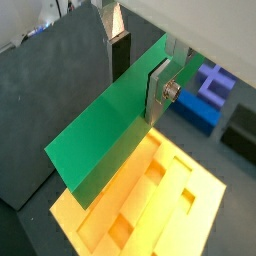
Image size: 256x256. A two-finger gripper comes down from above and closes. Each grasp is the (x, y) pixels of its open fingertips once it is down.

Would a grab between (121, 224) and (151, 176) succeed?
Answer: Yes

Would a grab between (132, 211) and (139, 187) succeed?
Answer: No

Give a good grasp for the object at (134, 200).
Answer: [[127, 188], [151, 213]]

